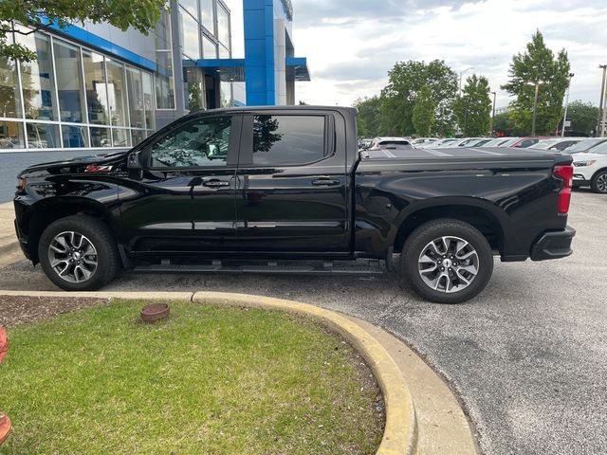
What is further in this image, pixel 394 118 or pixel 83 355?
pixel 394 118

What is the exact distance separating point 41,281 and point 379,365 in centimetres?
450

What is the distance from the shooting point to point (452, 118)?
228 feet

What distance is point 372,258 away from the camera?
5.00m

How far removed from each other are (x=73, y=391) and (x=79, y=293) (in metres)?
2.03

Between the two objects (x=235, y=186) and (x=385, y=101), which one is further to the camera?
(x=385, y=101)

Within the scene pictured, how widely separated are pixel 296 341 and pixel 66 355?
165 centimetres

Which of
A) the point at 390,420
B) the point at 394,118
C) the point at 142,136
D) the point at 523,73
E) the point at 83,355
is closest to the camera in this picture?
the point at 390,420

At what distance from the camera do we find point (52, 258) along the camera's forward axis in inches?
204

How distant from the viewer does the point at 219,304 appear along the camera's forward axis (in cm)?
448

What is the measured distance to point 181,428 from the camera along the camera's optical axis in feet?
8.69

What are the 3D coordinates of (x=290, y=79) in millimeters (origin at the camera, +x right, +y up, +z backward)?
(-1064, 12336, -40062)

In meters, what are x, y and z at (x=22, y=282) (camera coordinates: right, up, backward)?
(-3.39, -0.66, -5.80)

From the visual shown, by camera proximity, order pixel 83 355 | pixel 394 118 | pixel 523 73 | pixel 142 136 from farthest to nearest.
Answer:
pixel 394 118 → pixel 523 73 → pixel 142 136 → pixel 83 355

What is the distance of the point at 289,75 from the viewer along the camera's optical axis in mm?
38438

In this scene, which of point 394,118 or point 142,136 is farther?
point 394,118

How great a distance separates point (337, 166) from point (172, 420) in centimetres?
291

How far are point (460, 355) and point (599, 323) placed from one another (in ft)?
5.35

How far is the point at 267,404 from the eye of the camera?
9.53ft

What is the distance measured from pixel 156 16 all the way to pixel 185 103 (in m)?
21.0

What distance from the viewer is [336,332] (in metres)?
3.93

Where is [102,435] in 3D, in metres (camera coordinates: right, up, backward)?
(-1.07, -1.11, -2.58)

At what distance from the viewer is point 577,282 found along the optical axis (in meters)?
5.70
